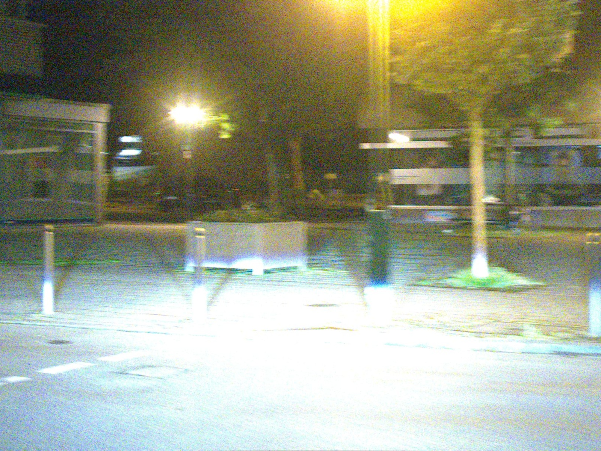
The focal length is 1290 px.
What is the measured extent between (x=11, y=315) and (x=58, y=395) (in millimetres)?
4428

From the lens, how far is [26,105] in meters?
33.3

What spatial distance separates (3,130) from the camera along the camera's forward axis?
1308 inches

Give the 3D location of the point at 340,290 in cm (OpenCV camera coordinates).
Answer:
(49, 78, 1555)

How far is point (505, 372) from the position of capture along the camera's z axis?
9.91m

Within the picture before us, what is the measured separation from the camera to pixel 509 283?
16344 mm

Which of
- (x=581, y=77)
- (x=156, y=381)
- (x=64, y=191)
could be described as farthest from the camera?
(x=64, y=191)

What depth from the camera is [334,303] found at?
14.2m

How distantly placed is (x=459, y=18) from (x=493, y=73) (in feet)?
2.66

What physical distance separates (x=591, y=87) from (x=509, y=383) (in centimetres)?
3010

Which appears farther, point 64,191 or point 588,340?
point 64,191

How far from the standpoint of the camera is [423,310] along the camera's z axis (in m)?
13.5

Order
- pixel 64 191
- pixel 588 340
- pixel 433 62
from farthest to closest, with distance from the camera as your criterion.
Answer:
pixel 64 191
pixel 433 62
pixel 588 340

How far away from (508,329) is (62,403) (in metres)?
4.87

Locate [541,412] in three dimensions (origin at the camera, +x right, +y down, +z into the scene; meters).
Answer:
(1.59, 1.22, 8.48)

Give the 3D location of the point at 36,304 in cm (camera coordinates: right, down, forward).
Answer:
(-282, 85, 1380)

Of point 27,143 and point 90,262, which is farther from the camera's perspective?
point 27,143

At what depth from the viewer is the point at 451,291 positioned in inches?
622

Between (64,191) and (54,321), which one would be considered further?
(64,191)

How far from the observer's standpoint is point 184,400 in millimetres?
8676

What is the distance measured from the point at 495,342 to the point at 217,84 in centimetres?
2197

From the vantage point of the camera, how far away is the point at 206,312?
13331 millimetres

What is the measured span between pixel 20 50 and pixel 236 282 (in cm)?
1760
